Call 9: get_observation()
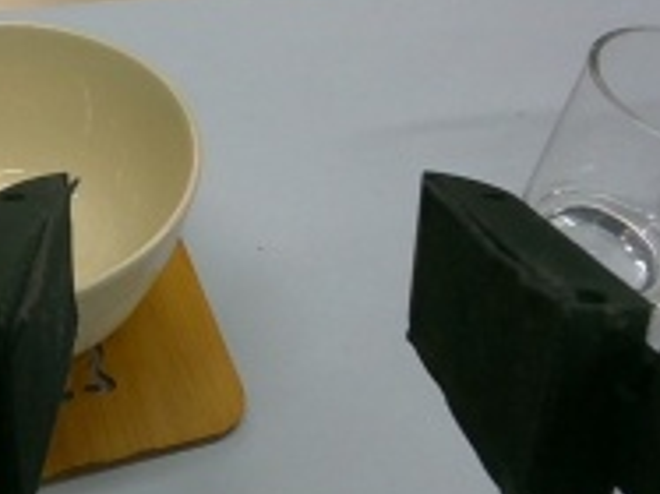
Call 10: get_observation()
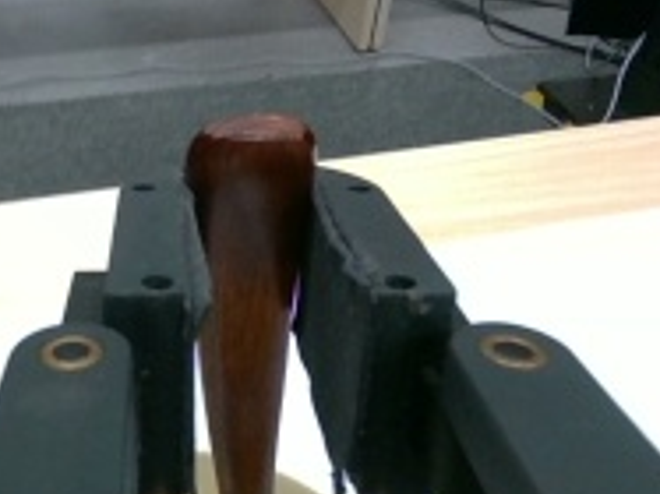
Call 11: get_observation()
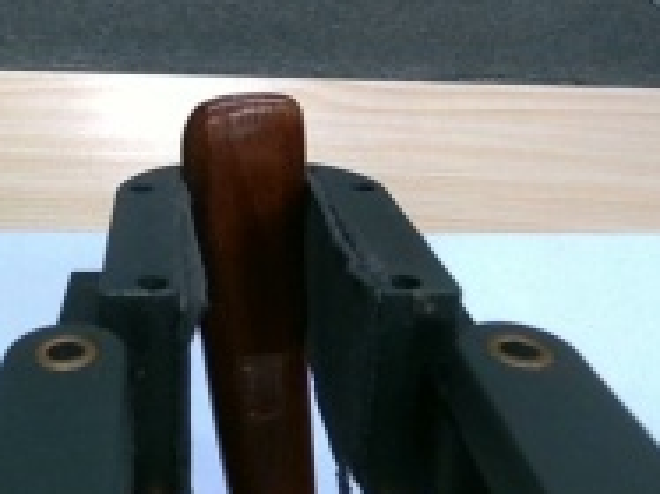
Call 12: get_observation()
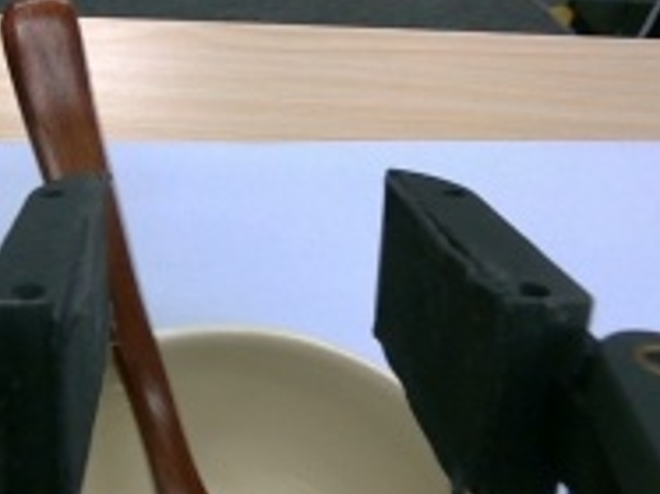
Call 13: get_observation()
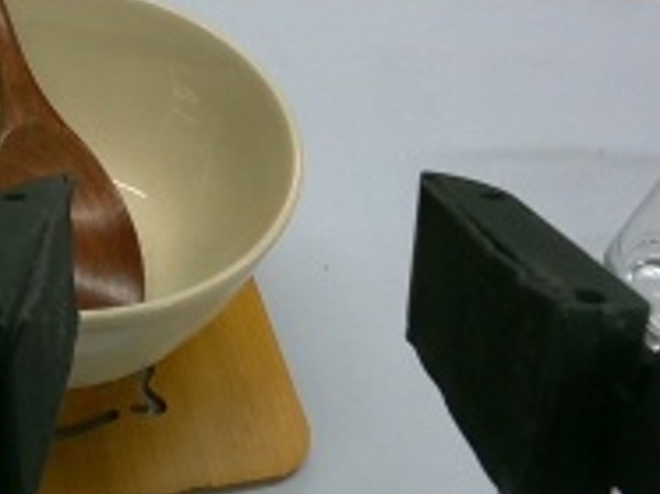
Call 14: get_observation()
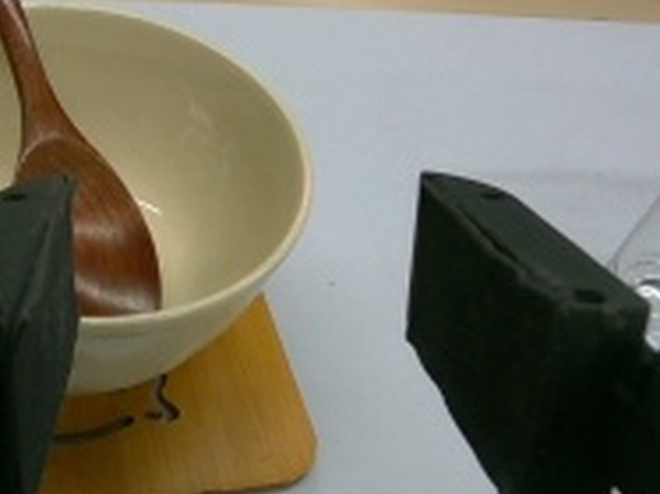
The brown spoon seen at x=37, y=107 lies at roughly 20.9 centimeters from the camera.
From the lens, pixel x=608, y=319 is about 7.6 centimeters away.
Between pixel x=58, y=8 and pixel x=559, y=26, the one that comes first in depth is pixel x=58, y=8.
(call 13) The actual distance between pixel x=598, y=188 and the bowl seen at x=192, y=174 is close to 19.2 centimeters.
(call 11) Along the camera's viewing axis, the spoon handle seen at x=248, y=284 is 9.9 centimeters out.
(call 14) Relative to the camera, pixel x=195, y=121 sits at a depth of 23.8 centimeters.
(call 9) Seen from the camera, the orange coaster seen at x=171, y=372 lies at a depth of 24.3 centimeters.
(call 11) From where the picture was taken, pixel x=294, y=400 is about 10.5 centimeters away.
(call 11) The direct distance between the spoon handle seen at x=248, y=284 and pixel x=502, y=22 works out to 148.7 centimeters.
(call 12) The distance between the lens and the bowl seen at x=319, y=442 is 18.4 centimeters.
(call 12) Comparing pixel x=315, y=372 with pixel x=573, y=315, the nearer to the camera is pixel x=573, y=315.
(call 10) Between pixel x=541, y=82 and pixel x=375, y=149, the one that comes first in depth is pixel x=375, y=149.
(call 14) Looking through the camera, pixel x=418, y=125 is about 36.0 centimeters away.
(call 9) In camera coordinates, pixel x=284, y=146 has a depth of 33.2 centimeters.
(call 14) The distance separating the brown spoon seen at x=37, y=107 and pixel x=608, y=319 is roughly 17.7 centimeters.
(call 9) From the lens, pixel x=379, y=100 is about 36.8 centimeters away.
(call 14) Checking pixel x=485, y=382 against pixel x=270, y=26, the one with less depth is pixel x=485, y=382.
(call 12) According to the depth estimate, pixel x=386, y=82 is 37.1 centimeters from the camera.
